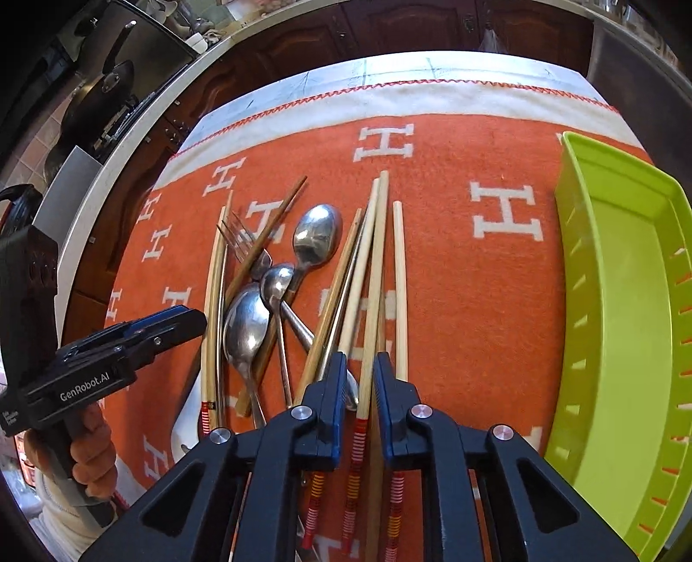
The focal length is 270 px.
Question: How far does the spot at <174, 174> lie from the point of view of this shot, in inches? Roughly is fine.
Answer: About 12 inches.

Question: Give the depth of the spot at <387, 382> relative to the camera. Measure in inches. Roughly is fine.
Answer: About 4 inches.

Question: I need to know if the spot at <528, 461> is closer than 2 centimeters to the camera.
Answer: No.

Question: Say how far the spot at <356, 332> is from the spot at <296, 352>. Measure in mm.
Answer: About 39 millimeters.

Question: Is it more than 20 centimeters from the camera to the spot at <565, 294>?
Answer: No.

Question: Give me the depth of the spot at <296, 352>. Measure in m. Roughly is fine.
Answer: About 0.15 meters.

